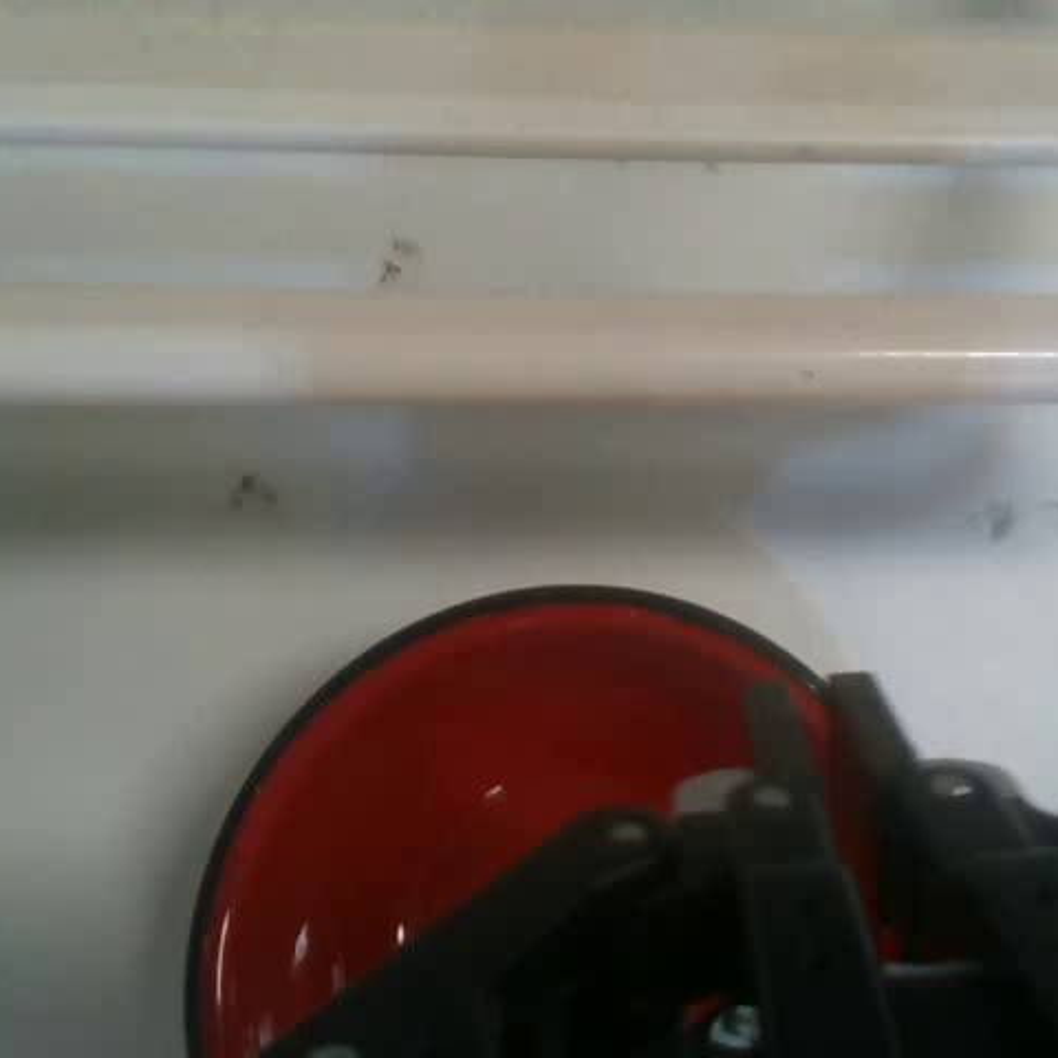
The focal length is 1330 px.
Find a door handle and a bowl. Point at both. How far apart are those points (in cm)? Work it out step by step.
Door handle: pixel (578, 349), depth ≈ 22.5 cm
Bowl: pixel (488, 816), depth ≈ 31.6 cm
Gap in the image plane ≈ 10.1 cm
Depth gap = 31.6 − 22.5 = 9.1 cm
Distance = √(gap in the image plane² + depth gap²) = √(10.1² + 9.1²) = 13.6 cm
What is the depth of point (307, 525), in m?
0.342
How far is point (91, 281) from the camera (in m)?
0.352
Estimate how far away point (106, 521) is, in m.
0.338
